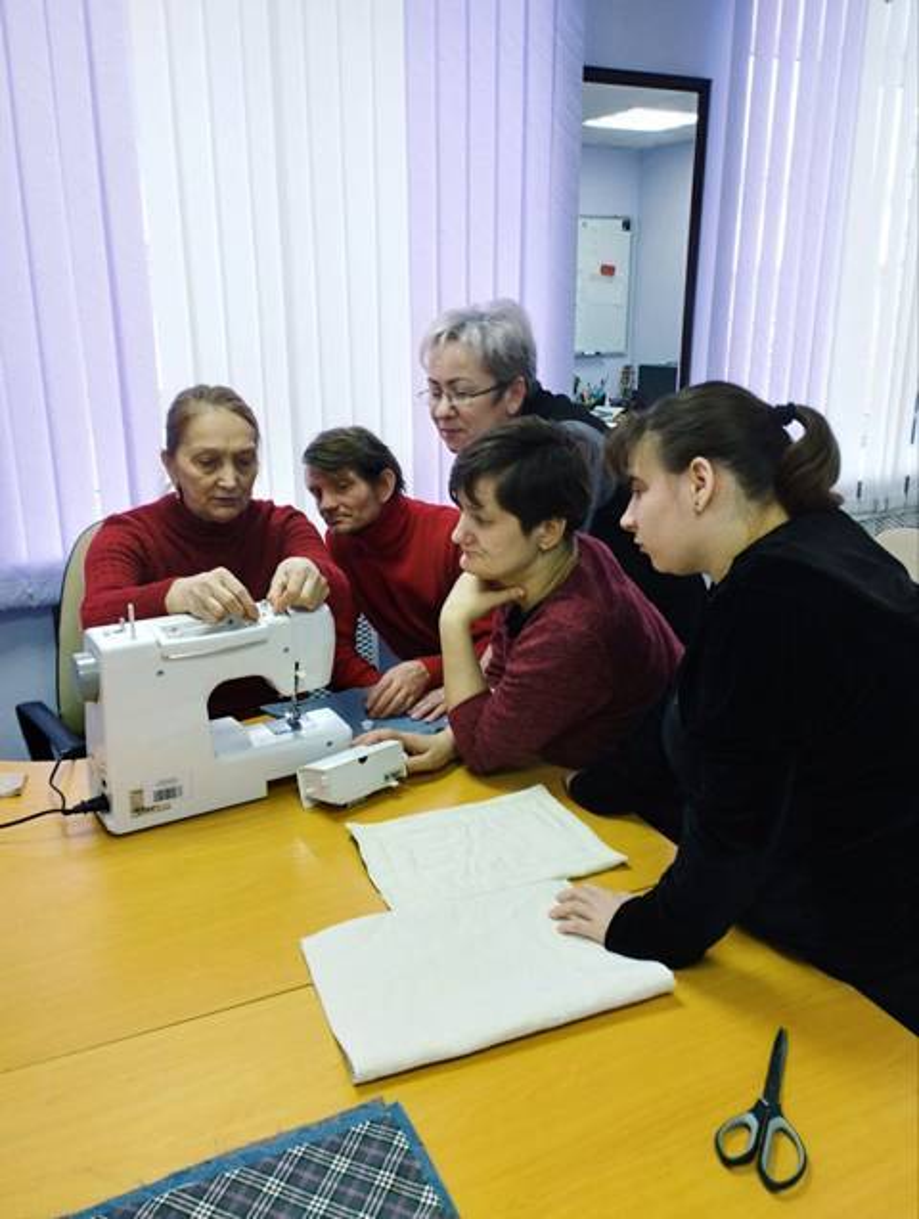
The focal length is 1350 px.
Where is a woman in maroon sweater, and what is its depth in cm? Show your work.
Pixel: (538, 615)
Endpoints: (527, 420), (550, 760)
Apparent size = sqrt((550 - 527)^2 + (760 - 420)^2) = 341 px
Real size ≈ 48.8 cm
Distance from the camera = focal length * real size / apparent size = 1350 * 48.8 / 341 = 193.2 cm
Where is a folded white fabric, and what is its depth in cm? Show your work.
Pixel: (462, 976)
Endpoints: (320, 992), (657, 961)
Apparent size = sqrt((657 - 320)^2 + (992 - 961)^2) = 338 px
Real size ≈ 37.4 cm
Distance from the camera = focal length * real size / apparent size = 1350 * 37.4 / 338 = 149.4 cm
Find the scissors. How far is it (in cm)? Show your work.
Pixel: (764, 1128)
Endpoints: (762, 1183), (780, 1028)
Apparent size = sqrt((780 - 762)^2 + (1183 - 1028)^2) = 156 px
Real size ≈ 15.4 cm
Distance from the camera = focal length * real size / apparent size = 1350 * 15.4 / 156 = 133.3 cm
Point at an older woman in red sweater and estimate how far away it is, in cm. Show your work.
Pixel: (219, 542)
Endpoints: (169, 412), (337, 684)
Apparent size = sqrt((337 - 169)^2 + (684 - 412)^2) = 320 px
Real size ≈ 53.7 cm
Distance from the camera = focal length * real size / apparent size = 1350 * 53.7 / 320 = 226.5 cm
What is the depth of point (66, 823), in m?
1.815
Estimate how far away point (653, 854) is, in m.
1.735
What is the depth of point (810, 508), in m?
1.589
